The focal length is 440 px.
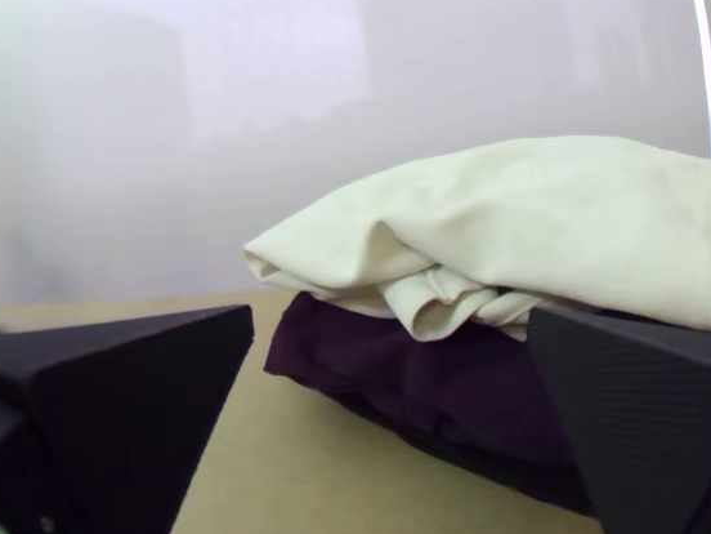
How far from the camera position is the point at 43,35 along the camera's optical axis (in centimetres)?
61.3

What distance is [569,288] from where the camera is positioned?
163 mm

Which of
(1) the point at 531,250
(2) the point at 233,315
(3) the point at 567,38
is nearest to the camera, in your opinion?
(2) the point at 233,315

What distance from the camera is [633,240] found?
15.0 centimetres

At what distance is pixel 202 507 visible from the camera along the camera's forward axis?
240mm

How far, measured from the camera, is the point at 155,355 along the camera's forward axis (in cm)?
7.2

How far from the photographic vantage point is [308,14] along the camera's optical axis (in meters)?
0.57

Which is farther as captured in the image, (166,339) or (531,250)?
(531,250)

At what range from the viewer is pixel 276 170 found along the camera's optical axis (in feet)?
2.18

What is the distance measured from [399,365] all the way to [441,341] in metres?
0.03

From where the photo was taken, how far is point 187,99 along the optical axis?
2.091 feet

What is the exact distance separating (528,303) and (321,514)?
6.57 inches

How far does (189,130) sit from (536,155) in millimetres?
581

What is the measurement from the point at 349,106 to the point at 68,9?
583 mm

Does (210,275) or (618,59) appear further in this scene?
(210,275)

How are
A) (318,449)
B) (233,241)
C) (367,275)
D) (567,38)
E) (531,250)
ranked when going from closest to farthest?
(531,250), (367,275), (318,449), (567,38), (233,241)

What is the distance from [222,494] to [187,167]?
0.56m

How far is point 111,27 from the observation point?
0.60 meters

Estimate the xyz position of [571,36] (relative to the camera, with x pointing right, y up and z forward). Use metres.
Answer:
(0.324, 0.341, 0.544)

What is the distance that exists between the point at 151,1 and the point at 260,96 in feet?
0.88

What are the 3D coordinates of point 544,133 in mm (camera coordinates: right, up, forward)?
(284, 197, 602)

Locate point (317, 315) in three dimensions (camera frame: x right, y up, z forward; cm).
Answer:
(-2.5, -3.2, 29.1)

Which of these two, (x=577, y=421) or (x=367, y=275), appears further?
(x=367, y=275)
